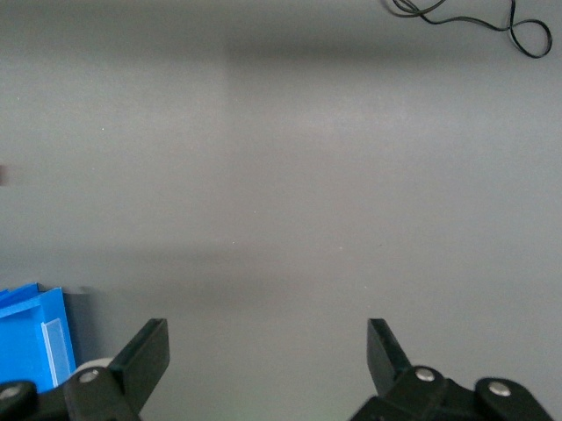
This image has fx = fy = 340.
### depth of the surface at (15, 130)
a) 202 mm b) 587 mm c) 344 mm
b

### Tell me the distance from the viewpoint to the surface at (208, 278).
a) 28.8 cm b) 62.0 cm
b

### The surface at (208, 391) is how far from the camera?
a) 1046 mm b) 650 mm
b

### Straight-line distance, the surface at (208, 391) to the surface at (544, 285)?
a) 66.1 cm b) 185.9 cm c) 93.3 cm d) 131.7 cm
a

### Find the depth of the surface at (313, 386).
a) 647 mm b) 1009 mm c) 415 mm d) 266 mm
a

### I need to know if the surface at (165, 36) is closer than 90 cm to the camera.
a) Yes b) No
a

